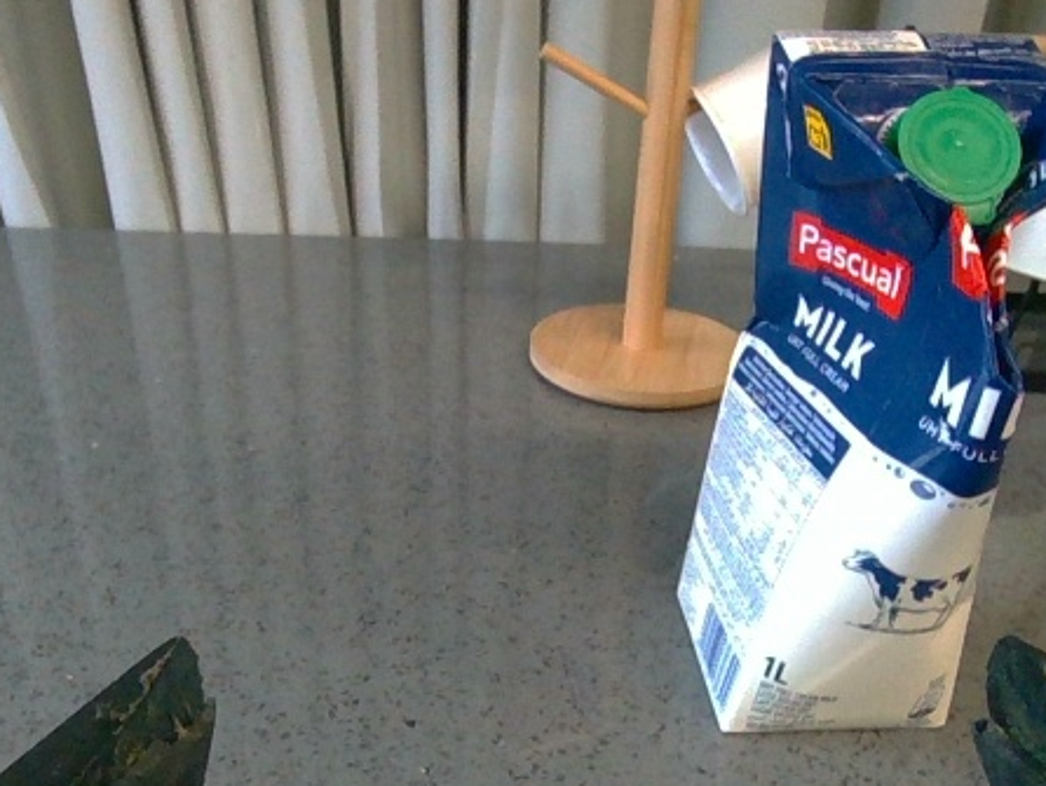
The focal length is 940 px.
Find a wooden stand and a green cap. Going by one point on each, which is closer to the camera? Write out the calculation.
Wooden stand: pixel (639, 353), depth ≈ 53.1 cm
Green cap: pixel (955, 141), depth ≈ 22.3 cm
Comparison: 22.3 < 53.1
Closer: green cap
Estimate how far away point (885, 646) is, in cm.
26.5
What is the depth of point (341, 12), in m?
0.666
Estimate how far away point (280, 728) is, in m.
0.293
